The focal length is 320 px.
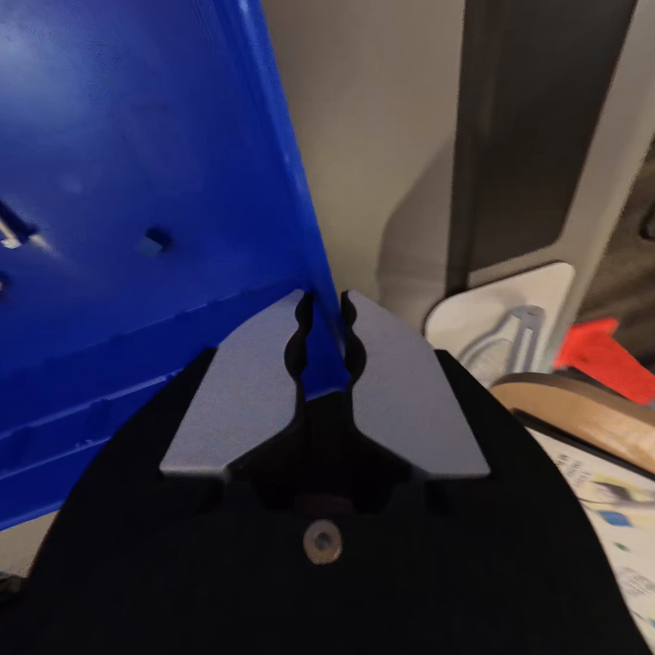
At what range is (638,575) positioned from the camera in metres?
0.219

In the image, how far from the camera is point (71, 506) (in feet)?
0.189

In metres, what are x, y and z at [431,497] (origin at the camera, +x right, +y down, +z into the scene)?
(0.020, 0.033, 0.062)

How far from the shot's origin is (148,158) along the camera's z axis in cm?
16.0

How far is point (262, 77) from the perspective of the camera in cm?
7.7

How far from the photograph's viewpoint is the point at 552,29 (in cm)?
19.2

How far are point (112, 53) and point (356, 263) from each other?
7.19 inches

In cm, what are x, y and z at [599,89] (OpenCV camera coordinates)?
(19.2, -16.8, 22.3)

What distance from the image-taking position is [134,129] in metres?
0.152

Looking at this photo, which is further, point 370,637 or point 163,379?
point 163,379

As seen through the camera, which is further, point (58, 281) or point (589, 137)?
point (589, 137)

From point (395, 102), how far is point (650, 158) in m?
1.513

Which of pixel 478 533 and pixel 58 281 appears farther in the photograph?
pixel 58 281

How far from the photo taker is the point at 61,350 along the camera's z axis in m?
0.211

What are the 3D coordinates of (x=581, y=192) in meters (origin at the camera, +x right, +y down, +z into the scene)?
(0.221, -0.118, 0.277)

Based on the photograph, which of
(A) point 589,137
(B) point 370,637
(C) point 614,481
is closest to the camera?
(B) point 370,637

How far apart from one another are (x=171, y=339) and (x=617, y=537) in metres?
0.310

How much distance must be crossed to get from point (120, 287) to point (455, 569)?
0.216 m

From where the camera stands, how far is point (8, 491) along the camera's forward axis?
0.160 meters

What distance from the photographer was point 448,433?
7.1 cm

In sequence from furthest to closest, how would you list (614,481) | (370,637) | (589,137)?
(589,137), (614,481), (370,637)

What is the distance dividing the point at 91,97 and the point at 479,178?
0.244 m

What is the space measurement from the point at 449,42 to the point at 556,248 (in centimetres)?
21.9
